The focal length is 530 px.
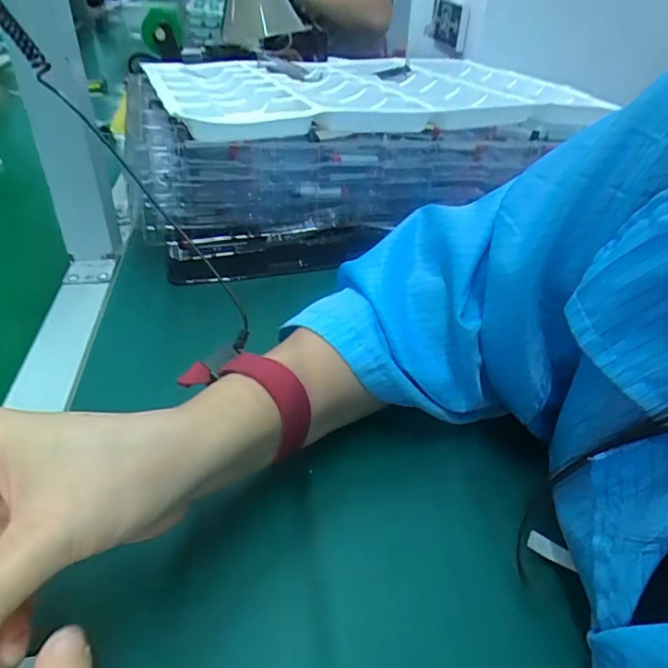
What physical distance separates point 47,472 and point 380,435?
0.185 meters

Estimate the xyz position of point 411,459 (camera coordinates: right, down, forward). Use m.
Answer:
(0.046, 0.074, 0.312)

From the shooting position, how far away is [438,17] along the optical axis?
183.4 centimetres

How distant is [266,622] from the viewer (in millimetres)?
256

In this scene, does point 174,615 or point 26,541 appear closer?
point 26,541

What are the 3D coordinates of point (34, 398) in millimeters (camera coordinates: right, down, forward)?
(-274, 59, 481)

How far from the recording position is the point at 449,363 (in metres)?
0.305

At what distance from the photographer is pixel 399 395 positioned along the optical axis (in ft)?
0.978

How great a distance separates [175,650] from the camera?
240 millimetres

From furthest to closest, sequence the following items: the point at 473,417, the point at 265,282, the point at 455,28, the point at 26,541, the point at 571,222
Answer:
the point at 455,28 → the point at 265,282 → the point at 473,417 → the point at 571,222 → the point at 26,541

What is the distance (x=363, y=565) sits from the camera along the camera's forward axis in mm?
274

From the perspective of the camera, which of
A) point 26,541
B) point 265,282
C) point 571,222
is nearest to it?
point 26,541

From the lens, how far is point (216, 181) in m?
0.451

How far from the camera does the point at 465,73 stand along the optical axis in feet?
2.289

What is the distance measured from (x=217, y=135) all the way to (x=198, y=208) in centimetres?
7.6

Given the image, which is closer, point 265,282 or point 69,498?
point 69,498

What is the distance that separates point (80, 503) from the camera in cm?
18.2

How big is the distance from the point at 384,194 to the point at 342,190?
3.9cm

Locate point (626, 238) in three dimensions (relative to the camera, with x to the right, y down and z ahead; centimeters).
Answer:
(11.0, -3.6, 19.7)

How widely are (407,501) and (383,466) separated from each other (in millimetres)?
24

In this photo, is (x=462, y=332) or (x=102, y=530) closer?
(x=102, y=530)

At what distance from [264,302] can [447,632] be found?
311 millimetres

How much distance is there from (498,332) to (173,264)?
0.953 ft
